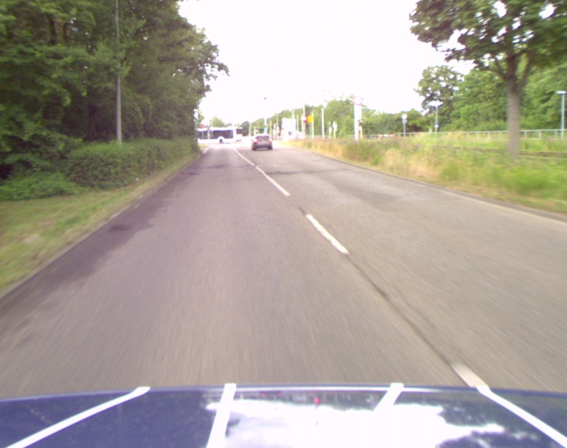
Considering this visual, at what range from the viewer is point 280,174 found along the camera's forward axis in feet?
64.8

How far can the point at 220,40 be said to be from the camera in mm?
39514

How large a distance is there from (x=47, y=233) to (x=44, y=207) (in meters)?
3.85

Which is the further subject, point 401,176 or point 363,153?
point 363,153

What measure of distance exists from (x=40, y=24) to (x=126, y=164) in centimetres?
479

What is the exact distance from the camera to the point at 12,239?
7.44 metres

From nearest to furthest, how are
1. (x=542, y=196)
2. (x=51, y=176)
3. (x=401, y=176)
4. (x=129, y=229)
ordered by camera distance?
(x=129, y=229)
(x=542, y=196)
(x=51, y=176)
(x=401, y=176)

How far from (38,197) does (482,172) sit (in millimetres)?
11621

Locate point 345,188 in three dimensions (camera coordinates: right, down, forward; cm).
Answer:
(168, -106, 1437)

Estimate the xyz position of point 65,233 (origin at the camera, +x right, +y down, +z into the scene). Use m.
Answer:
(-3.66, 0.16, 8.00)

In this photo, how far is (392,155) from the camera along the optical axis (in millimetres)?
20245

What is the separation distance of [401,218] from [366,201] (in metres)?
2.26

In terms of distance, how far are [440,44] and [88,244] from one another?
10.1 meters

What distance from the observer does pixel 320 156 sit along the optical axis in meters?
29.8

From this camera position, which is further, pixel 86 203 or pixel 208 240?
pixel 86 203

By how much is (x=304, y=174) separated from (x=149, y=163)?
597 centimetres

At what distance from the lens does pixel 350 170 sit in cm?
1996

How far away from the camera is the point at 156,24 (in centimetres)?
1649

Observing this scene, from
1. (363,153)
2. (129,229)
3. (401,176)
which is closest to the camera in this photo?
(129,229)

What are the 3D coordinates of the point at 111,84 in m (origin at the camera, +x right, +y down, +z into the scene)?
(-5.43, -4.33, 14.48)

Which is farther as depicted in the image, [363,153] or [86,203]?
[363,153]

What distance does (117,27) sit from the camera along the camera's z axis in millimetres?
13900

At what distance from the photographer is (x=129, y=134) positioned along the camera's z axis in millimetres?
22158
